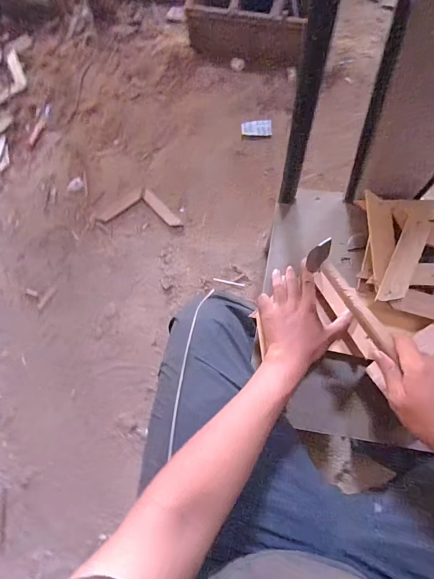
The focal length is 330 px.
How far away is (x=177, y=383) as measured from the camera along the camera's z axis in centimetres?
48.3

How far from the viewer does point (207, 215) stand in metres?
1.095

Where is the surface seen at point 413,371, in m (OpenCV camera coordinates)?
(0.219, 0.091, 0.372)

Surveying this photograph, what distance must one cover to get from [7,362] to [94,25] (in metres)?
1.208

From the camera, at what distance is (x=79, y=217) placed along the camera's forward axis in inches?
44.06

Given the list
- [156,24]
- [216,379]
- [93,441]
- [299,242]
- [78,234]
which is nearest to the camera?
[216,379]

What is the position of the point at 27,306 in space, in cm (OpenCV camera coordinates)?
(-61.7, 5.6, 108.7)

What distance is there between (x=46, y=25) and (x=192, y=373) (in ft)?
4.733

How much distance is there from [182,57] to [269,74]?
31.3 cm

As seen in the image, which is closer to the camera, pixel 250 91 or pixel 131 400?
pixel 131 400

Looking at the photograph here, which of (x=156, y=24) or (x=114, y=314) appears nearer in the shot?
(x=114, y=314)

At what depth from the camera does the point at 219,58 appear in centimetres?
118.6

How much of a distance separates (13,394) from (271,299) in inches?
37.15

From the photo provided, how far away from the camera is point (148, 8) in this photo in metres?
1.289

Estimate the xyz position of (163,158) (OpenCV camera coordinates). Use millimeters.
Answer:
(-186, -454, 1156)

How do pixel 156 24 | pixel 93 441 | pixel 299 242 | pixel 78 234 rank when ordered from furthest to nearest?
pixel 156 24 → pixel 78 234 → pixel 93 441 → pixel 299 242

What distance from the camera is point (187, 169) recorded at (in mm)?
1151

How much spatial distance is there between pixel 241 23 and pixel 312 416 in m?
1.262

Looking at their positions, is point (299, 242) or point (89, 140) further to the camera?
point (89, 140)

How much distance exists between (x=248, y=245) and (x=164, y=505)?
2.724 ft

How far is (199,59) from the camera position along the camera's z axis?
3.905 ft

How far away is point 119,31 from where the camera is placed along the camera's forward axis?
121.0cm

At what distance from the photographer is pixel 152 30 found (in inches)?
50.58
